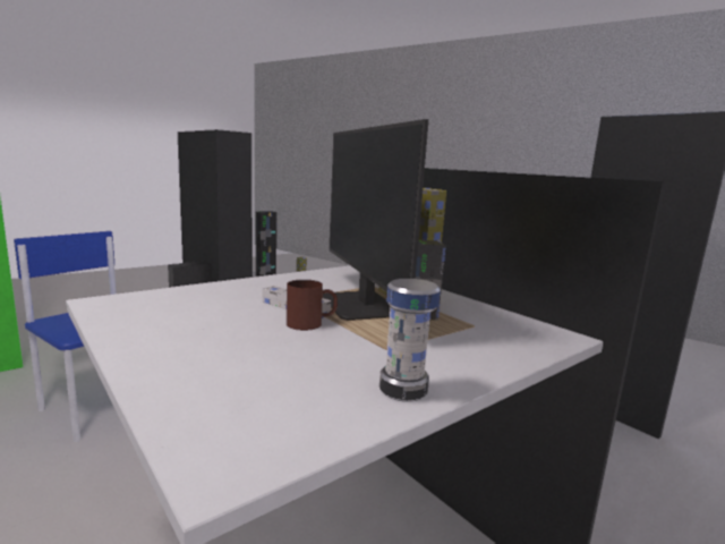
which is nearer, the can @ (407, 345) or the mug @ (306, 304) The can sits closer.
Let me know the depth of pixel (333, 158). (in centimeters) It's roughly 139.4 cm from the lens.
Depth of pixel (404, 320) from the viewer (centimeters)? The depth is 71.4 cm.
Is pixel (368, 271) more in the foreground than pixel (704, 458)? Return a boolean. true
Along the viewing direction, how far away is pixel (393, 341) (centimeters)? The depth is 73.3 cm.
